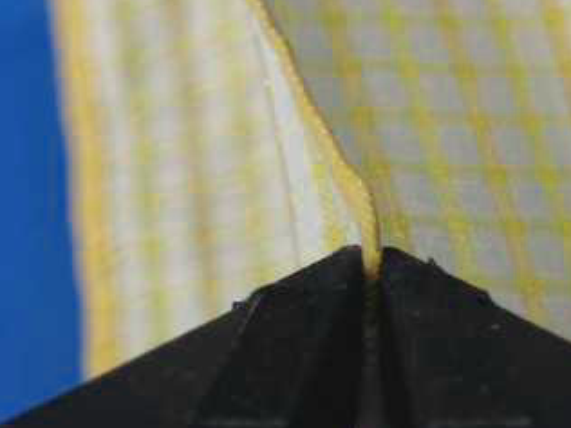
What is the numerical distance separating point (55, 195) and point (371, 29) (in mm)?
87

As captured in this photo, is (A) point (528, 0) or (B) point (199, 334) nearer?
(B) point (199, 334)

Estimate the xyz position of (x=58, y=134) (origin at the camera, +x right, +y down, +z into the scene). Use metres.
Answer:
(-0.056, -0.020, 0.297)

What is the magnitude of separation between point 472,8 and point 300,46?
0.041 m

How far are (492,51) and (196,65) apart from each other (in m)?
0.071

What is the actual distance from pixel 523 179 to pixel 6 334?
12.6cm

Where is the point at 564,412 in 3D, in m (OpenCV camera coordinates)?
(0.022, 0.015, 0.089)

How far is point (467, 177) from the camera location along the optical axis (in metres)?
0.252

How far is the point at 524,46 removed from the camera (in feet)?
0.866

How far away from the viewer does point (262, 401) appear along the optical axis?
94 millimetres

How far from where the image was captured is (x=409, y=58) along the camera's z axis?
0.266m

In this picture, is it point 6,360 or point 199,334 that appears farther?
point 6,360

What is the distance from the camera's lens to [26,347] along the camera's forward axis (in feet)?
0.913

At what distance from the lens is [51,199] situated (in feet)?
0.956

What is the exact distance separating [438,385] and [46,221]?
0.673ft

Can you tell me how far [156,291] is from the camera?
268 millimetres

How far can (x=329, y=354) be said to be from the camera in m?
0.108

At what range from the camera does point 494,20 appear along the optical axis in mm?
268

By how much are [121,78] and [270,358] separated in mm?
194

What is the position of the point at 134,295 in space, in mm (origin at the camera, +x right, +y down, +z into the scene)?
(-34, 18, 269)
